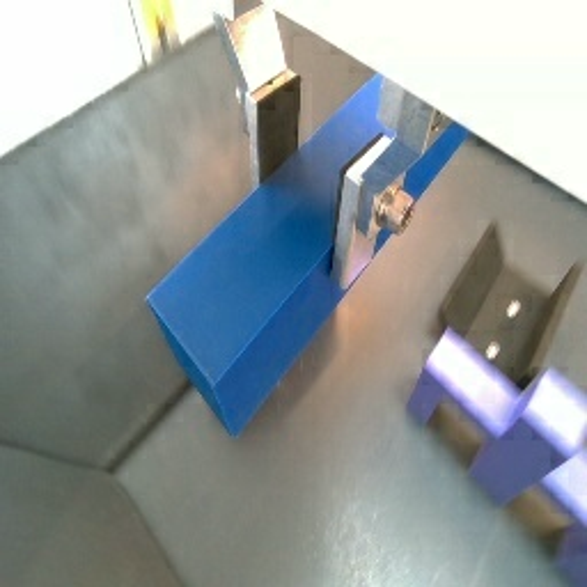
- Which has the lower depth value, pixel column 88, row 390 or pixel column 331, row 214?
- pixel column 331, row 214
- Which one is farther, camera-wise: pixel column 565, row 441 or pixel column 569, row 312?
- pixel column 569, row 312
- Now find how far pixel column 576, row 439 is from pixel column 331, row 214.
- 19.2 centimetres
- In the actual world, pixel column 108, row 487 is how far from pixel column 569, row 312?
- 46.5 centimetres
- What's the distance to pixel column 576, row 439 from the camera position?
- 21.6 centimetres
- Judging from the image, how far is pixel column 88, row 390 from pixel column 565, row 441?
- 34.5 centimetres
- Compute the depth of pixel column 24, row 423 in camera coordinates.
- 27.5 centimetres
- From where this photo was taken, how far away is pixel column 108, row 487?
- 29.1 centimetres
